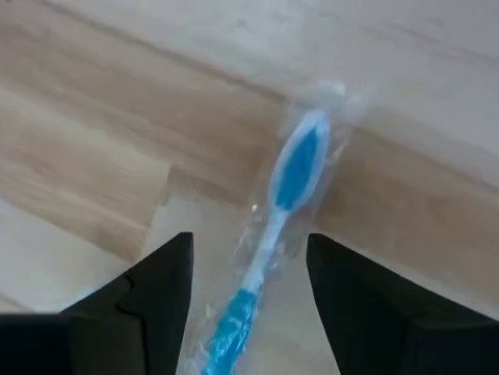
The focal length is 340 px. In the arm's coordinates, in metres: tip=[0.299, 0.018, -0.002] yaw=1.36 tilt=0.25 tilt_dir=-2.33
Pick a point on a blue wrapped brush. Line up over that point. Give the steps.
Blue wrapped brush: at (286, 193)
Where the gripper would land: (254, 234)
Gap right in the image ≈ 0.009 m
Gap up in the image ≈ 0.018 m
Image right, in the arm's axes = (cos(yaw), sin(yaw)) = (cos(1.36), sin(1.36)) = (0.209, 0.978)
Image up, in the arm's axes = (-sin(yaw), cos(yaw)) = (-0.978, 0.209)
Move = gap right * image right + gap up * image up = 0.009 * (0.209, 0.978) + 0.018 * (-0.978, 0.209) = (-0.016, 0.013) m
Goal = tip + move = (0.299, 0.018) + (-0.016, 0.013) = (0.283, 0.031) m
Distance to move = sqrt((-0.016)^2 + 0.013^2) = 0.021 m
Lined up to begin with (within 0.02 m)? 0.021 >= 0.02, so no
